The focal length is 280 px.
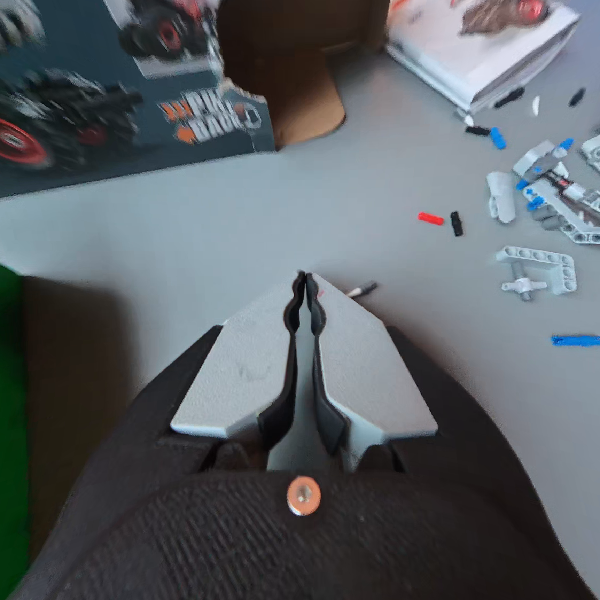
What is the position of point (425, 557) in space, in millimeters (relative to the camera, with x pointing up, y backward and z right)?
(-39, -42, 19)

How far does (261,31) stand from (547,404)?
0.993 ft

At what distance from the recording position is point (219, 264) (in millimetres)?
174

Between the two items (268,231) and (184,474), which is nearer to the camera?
(184,474)

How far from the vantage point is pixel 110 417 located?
0.486 feet

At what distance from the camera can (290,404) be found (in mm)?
76

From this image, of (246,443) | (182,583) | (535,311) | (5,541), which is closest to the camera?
(182,583)

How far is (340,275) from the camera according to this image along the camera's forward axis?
0.169 metres

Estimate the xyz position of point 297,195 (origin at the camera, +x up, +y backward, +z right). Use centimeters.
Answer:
(7.0, -18.8, -0.1)

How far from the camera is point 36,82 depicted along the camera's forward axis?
13.3cm

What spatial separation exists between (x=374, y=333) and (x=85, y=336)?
16.2 centimetres

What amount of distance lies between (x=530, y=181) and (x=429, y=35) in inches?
5.24

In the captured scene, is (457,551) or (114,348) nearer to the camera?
(457,551)

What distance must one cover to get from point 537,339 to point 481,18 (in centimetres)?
23.1

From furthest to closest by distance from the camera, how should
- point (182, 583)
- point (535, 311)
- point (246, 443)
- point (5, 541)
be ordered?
point (535, 311) > point (5, 541) > point (246, 443) > point (182, 583)

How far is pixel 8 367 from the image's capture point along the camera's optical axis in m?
0.146

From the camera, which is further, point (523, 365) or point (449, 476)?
point (523, 365)

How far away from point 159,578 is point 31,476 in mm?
155

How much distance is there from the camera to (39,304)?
0.553 feet

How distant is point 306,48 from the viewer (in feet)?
0.727

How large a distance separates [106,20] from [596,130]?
305 mm

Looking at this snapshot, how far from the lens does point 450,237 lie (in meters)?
0.175

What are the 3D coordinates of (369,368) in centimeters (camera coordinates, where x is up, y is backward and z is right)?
(-1.9, -7.9, 2.0)
